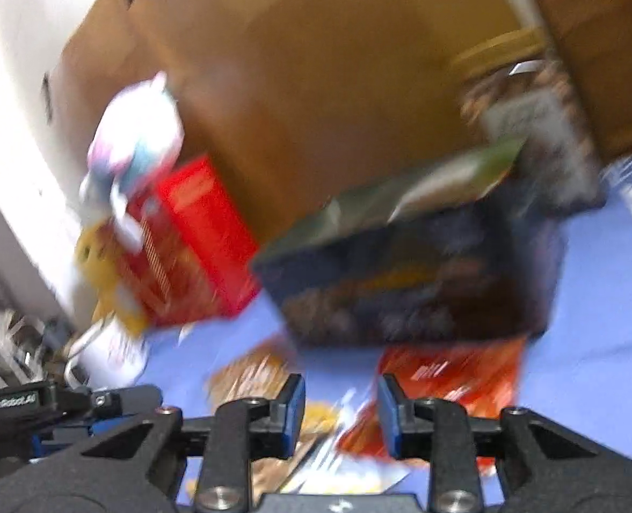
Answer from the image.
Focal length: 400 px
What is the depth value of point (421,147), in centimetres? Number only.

41.7

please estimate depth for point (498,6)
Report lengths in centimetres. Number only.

30.0

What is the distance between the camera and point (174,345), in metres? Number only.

0.501

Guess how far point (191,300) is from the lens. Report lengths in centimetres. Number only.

51.5

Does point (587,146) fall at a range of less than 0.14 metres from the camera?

no

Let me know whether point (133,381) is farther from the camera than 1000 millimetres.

no

